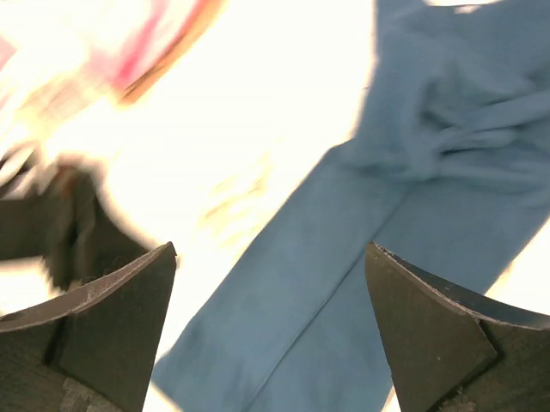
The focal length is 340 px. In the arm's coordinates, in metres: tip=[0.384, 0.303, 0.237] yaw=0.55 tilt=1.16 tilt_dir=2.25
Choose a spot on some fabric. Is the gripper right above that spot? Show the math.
Fabric: pixel (438, 179)
Going straight down, the gripper lands at: (328, 281)
Offset right in the image ≈ 0.121 m
Offset up in the image ≈ 0.102 m
Image right, in the arm's axes = (cos(yaw), sin(yaw)) = (cos(0.55), sin(0.55)) = (0.853, 0.523)
Image up, in the arm's axes = (-sin(yaw), cos(yaw)) = (-0.523, 0.853)
Move = offset right × image right + offset up × image up = 0.121 × (0.853, 0.523) + 0.102 × (-0.523, 0.853) = (0.050, 0.150) m
New position = tip + move = (0.384, 0.303) + (0.050, 0.150) = (0.434, 0.453) m
Length of the move = √(0.050² + 0.150²) = 0.158 m
Lined up (within 0.02 m)? 0.158 ≥ 0.02, so no
